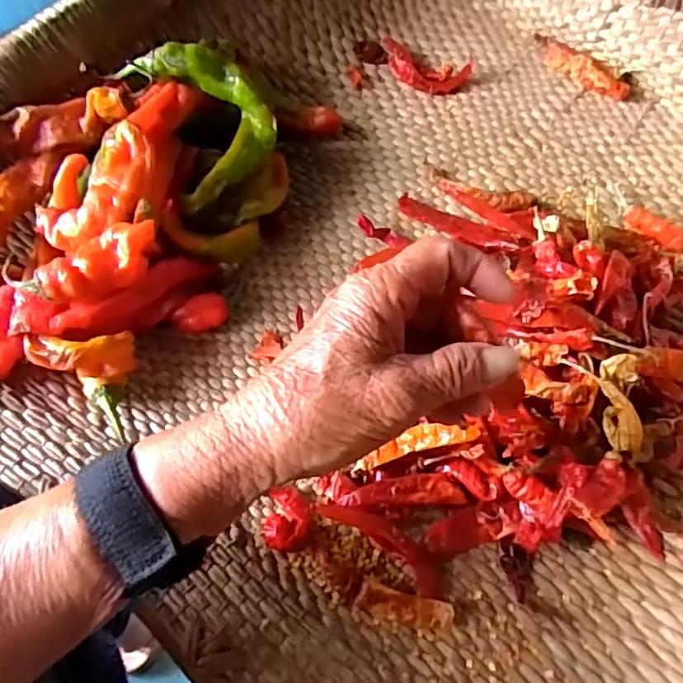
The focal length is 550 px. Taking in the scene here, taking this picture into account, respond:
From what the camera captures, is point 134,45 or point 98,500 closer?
point 98,500

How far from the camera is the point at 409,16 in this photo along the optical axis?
51.5 cm

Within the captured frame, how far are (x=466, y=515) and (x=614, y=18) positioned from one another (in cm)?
41.9

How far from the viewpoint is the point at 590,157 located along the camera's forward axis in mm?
455

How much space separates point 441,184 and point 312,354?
0.880 feet

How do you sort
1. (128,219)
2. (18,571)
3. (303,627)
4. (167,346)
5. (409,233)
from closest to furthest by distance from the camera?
(18,571), (303,627), (128,219), (167,346), (409,233)

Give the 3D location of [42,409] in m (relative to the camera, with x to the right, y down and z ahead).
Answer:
(-0.183, 0.042, 0.336)

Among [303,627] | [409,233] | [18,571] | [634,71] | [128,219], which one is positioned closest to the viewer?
[18,571]

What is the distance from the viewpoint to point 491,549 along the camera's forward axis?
12.55 inches

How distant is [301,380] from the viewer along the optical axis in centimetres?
20.3

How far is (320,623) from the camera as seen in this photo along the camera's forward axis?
11.68 inches

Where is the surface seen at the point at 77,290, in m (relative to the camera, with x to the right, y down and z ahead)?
(-0.149, -0.029, 0.311)

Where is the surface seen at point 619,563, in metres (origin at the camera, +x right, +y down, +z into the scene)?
(0.159, 0.128, 0.315)

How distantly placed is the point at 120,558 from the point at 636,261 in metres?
0.378

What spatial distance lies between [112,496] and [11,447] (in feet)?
0.548

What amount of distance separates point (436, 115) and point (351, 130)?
7.5 centimetres

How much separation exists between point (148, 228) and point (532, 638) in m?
0.312

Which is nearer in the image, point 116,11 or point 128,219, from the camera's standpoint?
point 128,219

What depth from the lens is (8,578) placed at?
0.613 feet

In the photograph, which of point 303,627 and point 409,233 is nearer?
point 303,627

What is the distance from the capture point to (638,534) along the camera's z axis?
31.5cm

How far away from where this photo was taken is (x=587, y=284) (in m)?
0.327

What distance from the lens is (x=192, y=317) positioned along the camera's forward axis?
1.170 feet
